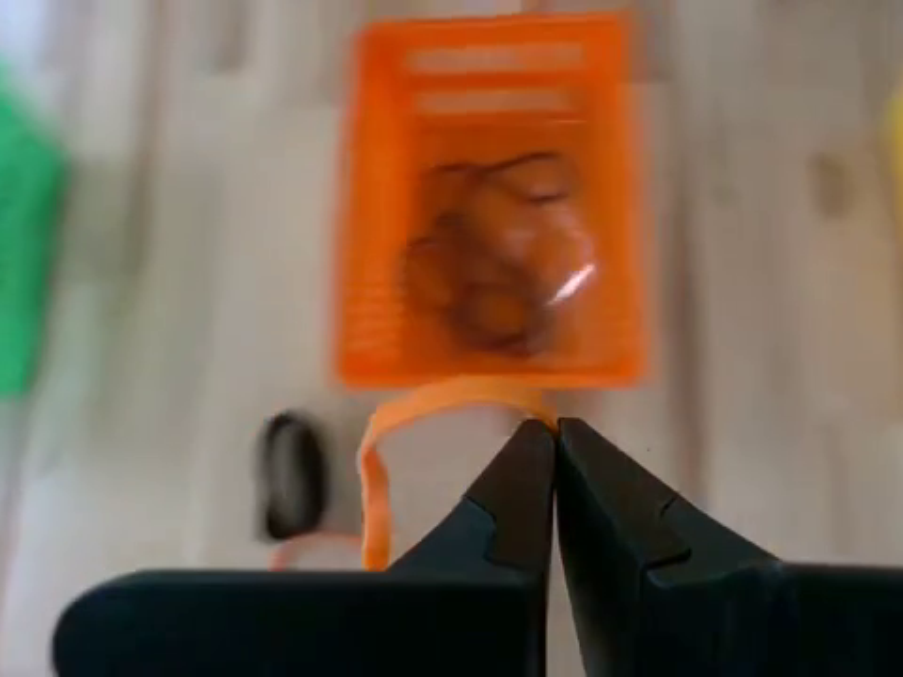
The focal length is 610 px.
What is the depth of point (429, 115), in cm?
29.0
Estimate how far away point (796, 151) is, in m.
0.28
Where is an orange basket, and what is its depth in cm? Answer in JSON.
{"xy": [490, 115], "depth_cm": 28.9}
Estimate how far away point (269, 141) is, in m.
0.30
